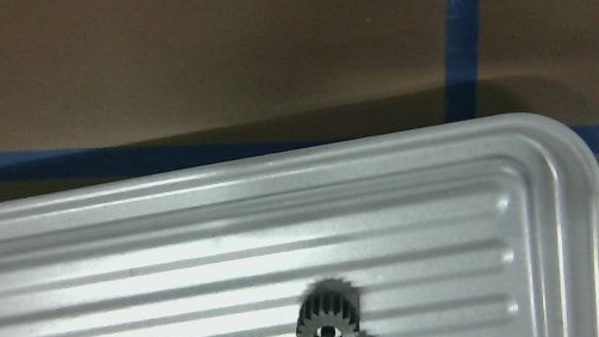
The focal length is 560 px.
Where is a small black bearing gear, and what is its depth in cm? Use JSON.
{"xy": [327, 323], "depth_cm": 18.3}
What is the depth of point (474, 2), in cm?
17.0
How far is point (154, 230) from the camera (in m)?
0.19
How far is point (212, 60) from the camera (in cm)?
17.6
